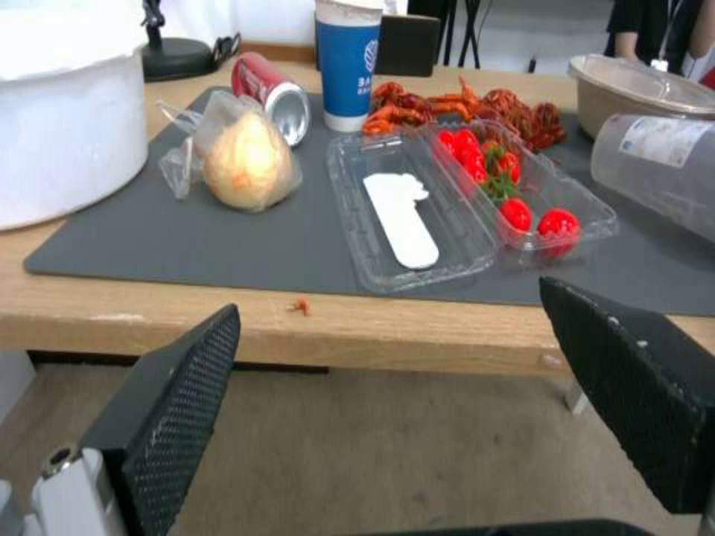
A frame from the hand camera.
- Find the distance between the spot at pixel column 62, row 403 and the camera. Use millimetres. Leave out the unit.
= 1063
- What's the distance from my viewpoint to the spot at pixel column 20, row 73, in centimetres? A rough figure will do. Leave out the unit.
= 23
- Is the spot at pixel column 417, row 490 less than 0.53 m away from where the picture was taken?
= no
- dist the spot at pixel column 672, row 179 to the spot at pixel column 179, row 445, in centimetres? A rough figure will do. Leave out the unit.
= 41
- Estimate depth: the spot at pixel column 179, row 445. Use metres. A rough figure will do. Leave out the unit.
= 0.08
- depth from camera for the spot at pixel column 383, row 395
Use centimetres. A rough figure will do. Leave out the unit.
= 114
